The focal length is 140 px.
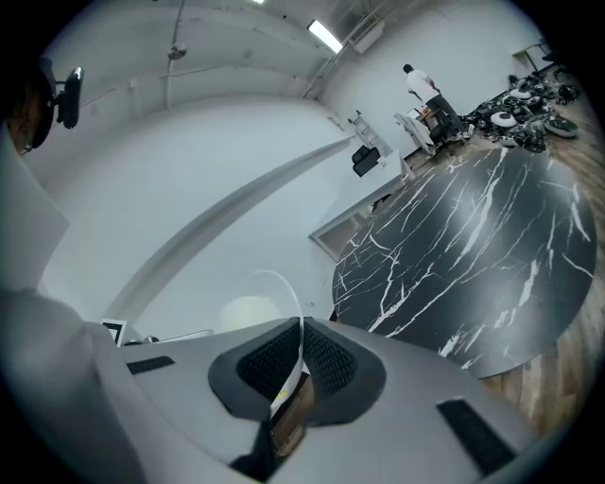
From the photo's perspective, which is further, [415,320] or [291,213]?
[291,213]

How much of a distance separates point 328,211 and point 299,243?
0.55 metres

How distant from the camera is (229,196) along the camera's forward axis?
3.360ft

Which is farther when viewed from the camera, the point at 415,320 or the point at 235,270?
the point at 235,270

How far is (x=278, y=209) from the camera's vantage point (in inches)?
54.70

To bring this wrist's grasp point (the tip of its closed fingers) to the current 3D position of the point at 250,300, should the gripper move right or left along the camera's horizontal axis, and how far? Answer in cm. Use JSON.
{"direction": "left", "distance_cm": 5.0}

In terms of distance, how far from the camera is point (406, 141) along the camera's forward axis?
2.73 m

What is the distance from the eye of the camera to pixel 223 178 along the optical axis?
1.02m

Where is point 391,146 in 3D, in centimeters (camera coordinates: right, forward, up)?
(240.4, 305.8, 266.7)

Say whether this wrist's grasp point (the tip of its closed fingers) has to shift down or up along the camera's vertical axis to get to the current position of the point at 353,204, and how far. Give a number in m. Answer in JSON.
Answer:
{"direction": "up", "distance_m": 0.347}

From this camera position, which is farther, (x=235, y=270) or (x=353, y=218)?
(x=353, y=218)

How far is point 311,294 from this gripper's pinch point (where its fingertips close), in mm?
1239

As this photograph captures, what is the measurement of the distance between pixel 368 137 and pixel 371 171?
9.894 ft

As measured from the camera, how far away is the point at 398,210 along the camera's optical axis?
50.9 centimetres

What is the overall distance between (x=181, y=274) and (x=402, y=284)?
1.19 meters

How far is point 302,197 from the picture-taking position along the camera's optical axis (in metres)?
1.61

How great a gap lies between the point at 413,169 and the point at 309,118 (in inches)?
93.50

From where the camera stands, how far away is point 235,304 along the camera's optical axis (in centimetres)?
14.8

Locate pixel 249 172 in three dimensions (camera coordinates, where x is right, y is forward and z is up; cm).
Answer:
(-49.3, 116.7, 65.8)

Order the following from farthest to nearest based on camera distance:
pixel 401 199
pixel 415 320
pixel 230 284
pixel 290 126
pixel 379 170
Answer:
pixel 290 126 > pixel 379 170 > pixel 230 284 > pixel 401 199 > pixel 415 320

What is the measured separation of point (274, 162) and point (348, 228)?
1219 mm

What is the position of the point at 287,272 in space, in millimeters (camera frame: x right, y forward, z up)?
(-136, 1228, -244)

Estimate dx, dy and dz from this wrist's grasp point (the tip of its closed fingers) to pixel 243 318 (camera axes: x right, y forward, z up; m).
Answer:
(-0.060, 0.035, -0.028)

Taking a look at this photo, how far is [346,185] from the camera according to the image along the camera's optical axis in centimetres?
223.2

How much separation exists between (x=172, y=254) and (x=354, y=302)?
1157mm

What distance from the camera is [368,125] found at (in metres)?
2.99

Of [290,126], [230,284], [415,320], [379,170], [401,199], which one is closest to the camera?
[415,320]
